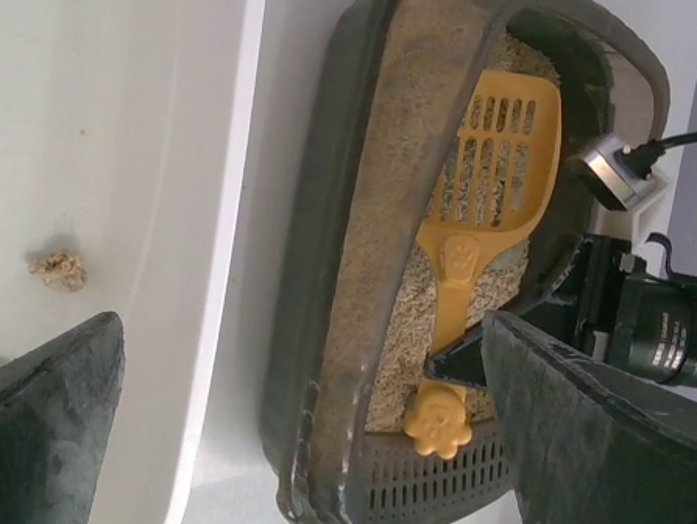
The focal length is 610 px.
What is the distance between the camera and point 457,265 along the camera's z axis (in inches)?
14.12

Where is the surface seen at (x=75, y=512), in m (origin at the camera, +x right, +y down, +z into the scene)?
(-0.054, 0.049, 0.116)

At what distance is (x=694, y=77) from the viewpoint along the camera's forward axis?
70.1cm

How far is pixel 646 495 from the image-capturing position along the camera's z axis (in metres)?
0.080

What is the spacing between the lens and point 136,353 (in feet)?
0.882

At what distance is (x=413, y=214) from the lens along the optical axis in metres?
0.299

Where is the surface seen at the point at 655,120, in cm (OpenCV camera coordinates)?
(20.5, -9.5, 41.5)

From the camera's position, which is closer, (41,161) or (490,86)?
(41,161)

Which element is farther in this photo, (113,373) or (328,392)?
(328,392)

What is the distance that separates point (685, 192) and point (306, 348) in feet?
2.204

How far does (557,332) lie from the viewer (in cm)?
34.7

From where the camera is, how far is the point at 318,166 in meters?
0.336

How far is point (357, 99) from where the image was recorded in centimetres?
30.7

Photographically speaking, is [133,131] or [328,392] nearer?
[133,131]

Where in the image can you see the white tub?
(228, 189)

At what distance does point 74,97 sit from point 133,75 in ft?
0.094

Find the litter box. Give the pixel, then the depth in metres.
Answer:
(337, 189), 0.314 metres

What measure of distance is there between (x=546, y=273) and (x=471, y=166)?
0.084 metres

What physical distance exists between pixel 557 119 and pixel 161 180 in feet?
0.759
